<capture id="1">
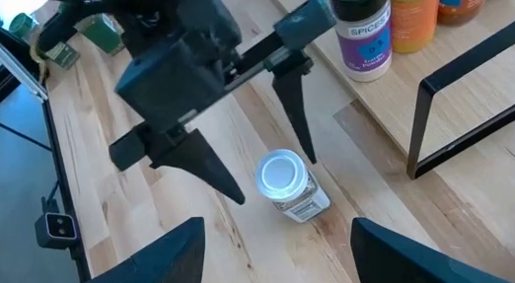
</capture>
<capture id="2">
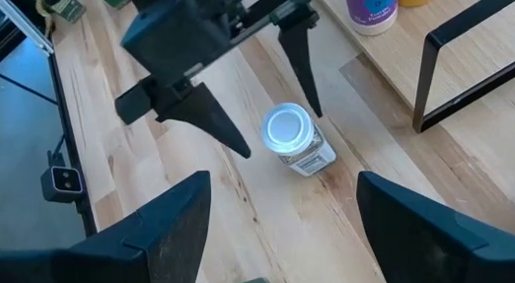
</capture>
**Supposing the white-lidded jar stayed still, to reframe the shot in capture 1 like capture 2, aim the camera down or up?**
down

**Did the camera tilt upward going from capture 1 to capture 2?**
no

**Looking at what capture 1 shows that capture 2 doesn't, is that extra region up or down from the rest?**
up

